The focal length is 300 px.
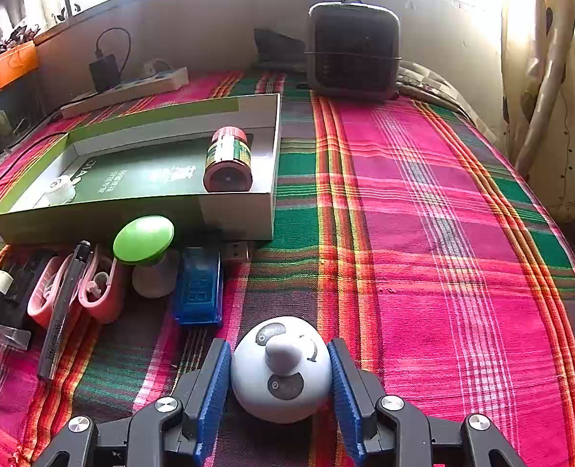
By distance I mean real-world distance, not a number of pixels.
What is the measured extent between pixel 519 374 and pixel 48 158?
0.414m

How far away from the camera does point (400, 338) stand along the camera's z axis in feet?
0.412

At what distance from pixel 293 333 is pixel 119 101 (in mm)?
516

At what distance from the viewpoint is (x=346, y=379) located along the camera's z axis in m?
0.087

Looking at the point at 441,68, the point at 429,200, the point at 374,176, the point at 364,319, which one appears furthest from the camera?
the point at 441,68

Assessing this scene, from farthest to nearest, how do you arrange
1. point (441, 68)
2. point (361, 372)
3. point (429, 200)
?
point (441, 68), point (429, 200), point (361, 372)

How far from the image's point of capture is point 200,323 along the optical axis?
125 mm

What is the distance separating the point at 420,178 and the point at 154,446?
241 millimetres

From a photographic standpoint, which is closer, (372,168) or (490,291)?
(490,291)

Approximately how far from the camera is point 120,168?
0.241 metres

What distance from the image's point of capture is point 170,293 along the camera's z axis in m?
0.147

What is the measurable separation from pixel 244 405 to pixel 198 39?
1.941ft

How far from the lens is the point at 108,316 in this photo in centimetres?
12.9

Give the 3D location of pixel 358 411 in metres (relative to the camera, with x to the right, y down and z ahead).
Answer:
(0.020, 0.048, 0.070)

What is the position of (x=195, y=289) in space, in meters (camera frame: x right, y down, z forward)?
(-0.042, 0.025, 0.132)

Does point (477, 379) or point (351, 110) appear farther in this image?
point (351, 110)

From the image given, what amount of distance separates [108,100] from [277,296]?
1.646 ft

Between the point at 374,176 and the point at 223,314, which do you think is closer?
the point at 223,314

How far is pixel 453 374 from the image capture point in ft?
0.362

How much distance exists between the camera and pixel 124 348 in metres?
0.123

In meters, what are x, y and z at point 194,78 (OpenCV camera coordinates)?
(-0.166, -0.292, 0.484)

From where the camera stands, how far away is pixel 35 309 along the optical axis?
121 millimetres

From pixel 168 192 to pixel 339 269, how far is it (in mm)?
135
